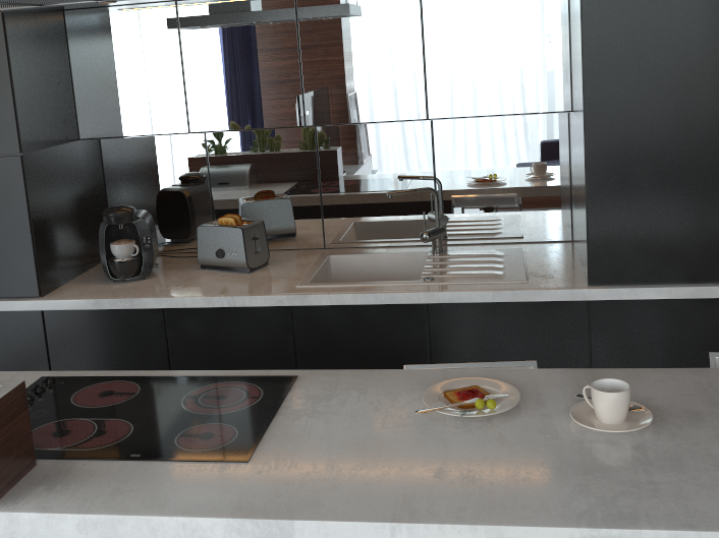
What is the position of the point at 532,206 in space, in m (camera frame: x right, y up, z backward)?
(0.72, 0.26, -3.76)

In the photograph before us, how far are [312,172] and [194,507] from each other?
2.22m

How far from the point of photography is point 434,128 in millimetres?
3740

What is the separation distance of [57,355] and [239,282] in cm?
77

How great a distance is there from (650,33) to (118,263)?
84.7 inches

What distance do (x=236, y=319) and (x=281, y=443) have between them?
4.33 ft

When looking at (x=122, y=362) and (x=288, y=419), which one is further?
(x=122, y=362)

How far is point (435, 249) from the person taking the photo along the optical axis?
146 inches

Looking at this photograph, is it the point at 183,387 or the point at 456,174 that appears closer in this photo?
the point at 183,387

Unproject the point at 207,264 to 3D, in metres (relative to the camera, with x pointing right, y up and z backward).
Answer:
(-0.63, 0.02, -3.71)

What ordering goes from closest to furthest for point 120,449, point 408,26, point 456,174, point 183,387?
point 120,449 < point 183,387 < point 408,26 < point 456,174

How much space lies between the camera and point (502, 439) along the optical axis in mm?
2044

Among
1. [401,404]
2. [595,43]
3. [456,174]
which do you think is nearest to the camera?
[401,404]

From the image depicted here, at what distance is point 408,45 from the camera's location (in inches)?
137

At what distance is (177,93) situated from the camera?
12.0 ft

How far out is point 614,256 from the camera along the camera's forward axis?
3093 mm

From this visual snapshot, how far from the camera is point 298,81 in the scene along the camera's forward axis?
11.7ft

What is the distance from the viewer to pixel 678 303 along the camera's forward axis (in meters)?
3.10

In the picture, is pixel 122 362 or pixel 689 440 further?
pixel 122 362

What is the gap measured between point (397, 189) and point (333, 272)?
445 millimetres

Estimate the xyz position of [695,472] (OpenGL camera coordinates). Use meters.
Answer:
(0.67, -0.40, -1.85)

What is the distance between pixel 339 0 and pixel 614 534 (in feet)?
7.94

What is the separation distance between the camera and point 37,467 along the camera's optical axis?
2.06 m
